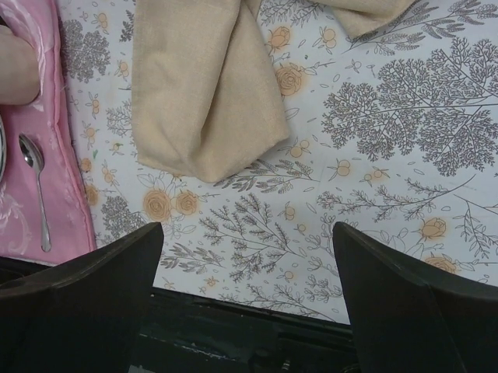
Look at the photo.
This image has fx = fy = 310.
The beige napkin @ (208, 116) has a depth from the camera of 29.9 centimeters.
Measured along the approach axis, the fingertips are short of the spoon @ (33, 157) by 21.2 centimeters.
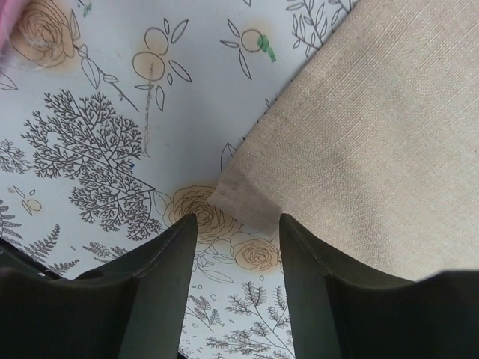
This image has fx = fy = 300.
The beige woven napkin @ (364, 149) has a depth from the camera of 13.4 centimeters.
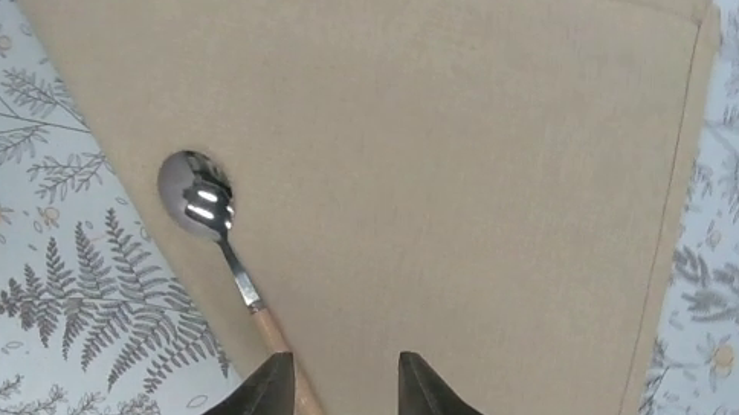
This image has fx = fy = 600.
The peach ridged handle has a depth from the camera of 33.4 centimeters.
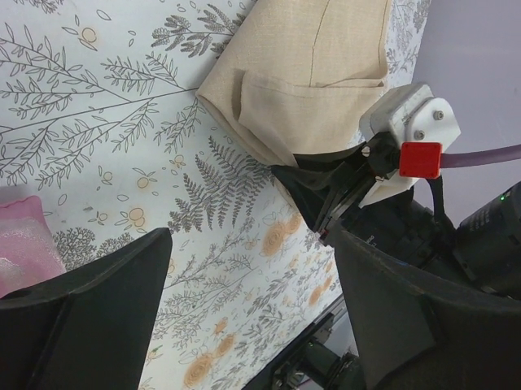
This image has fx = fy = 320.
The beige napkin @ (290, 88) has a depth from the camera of 30.6 centimeters.
